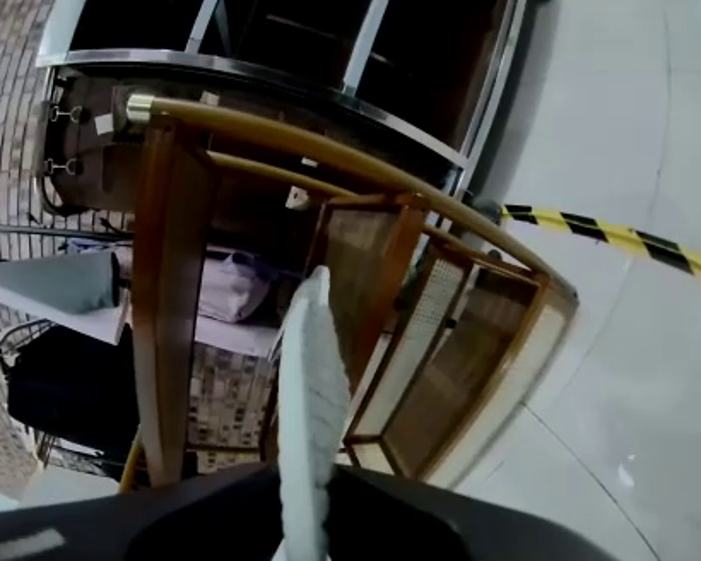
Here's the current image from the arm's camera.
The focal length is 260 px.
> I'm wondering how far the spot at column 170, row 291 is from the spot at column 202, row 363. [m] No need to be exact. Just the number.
0.93
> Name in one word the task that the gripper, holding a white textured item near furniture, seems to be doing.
Cleaning
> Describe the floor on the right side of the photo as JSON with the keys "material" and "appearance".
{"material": "tile", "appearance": "pale and glossy"}
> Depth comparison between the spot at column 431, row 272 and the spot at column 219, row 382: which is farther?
spot at column 219, row 382
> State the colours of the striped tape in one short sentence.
The striped tape is yellow and black.
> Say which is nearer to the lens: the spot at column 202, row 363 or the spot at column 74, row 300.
spot at column 74, row 300
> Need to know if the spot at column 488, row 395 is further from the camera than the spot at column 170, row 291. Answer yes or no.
Yes.
